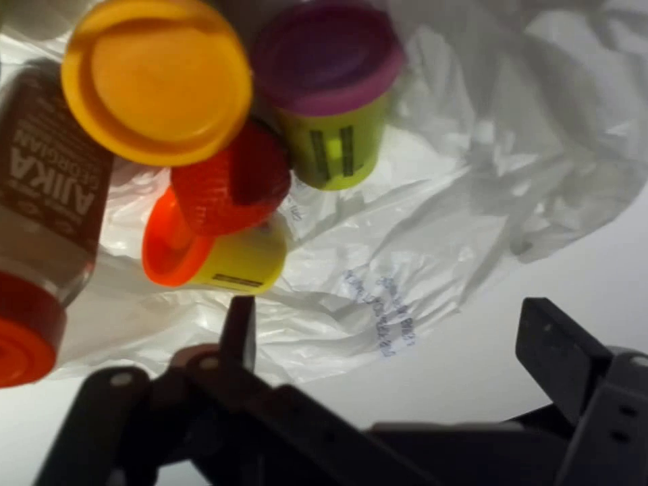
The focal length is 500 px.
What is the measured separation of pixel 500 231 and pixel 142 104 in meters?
0.176

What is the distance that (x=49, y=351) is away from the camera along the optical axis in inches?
5.27

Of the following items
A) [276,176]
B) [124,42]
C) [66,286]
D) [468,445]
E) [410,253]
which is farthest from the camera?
[410,253]

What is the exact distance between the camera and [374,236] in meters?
0.254

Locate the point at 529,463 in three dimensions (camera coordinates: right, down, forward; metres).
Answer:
(0.036, 0.039, 0.089)

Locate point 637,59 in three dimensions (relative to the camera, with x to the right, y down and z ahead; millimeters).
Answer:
(133, -78, 221)

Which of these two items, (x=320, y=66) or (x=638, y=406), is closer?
(x=638, y=406)

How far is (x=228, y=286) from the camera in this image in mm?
222

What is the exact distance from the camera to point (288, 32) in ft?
0.527

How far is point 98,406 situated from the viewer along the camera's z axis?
0.314ft

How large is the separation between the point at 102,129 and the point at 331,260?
5.82 inches

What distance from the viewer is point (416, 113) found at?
0.200 metres

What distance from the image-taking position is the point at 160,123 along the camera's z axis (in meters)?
0.142

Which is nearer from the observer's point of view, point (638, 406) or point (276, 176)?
point (638, 406)

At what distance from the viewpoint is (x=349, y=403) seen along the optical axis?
17.62 inches

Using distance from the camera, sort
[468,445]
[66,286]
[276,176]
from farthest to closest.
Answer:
[276,176]
[66,286]
[468,445]

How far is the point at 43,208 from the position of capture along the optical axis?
14.5cm

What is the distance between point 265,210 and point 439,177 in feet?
0.297

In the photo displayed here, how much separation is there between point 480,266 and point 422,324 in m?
0.044

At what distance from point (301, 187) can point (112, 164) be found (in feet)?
0.292

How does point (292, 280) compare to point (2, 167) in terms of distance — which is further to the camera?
point (292, 280)

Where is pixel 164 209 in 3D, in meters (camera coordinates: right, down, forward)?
(-0.071, -0.015, 0.216)

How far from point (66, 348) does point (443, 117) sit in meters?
0.196
